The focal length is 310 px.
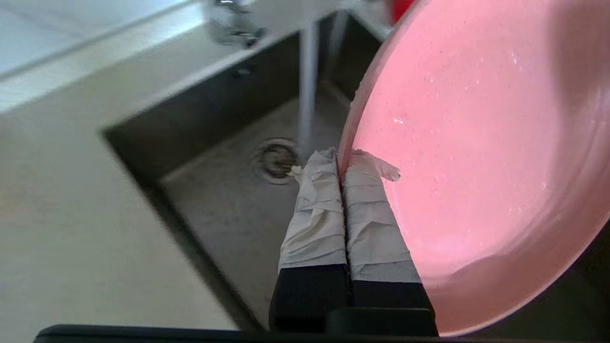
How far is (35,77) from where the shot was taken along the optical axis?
16.20 inches

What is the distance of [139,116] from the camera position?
46.2 cm

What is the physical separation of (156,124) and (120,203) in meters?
0.162

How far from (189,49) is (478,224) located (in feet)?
1.633

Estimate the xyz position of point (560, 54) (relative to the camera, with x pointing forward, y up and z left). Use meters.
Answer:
(0.163, 0.063, -0.134)

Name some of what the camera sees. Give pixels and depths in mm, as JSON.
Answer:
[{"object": "basin", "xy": [228, 200], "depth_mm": 638}]

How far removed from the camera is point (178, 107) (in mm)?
508

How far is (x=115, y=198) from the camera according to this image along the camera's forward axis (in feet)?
1.290

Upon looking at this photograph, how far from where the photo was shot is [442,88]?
14.5 centimetres

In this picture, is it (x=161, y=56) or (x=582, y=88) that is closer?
(x=582, y=88)

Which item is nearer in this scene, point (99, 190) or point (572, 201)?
point (572, 201)

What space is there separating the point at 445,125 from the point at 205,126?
0.515 meters

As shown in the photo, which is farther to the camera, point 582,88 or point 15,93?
point 15,93

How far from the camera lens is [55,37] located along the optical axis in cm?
40.3

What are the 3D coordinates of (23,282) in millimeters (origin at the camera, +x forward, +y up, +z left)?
(337, -121, 317)

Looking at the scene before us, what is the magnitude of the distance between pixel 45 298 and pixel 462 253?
420 millimetres

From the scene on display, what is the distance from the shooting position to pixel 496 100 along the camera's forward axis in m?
0.162

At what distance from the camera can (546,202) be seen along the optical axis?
197 mm
